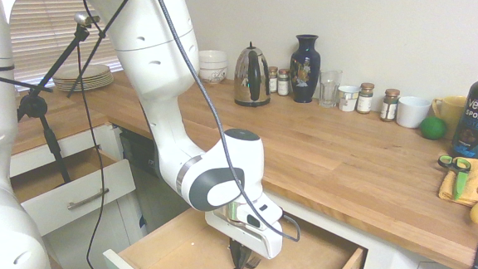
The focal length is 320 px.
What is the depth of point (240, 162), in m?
0.58
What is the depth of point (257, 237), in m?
0.67
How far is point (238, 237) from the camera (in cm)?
70.7
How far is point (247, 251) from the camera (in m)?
0.73
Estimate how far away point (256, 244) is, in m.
0.68
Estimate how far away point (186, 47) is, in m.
0.42
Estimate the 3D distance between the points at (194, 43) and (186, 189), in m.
0.24
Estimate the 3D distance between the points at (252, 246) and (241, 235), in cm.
3.3
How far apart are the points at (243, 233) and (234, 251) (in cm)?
8.2
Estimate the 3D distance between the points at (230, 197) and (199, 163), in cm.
8.0
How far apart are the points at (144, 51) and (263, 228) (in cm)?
37.1
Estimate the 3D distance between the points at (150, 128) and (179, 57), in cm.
19.3
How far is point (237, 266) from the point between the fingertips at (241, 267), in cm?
1.4
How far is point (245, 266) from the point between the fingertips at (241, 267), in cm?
1.4
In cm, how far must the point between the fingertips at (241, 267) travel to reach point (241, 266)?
2.8
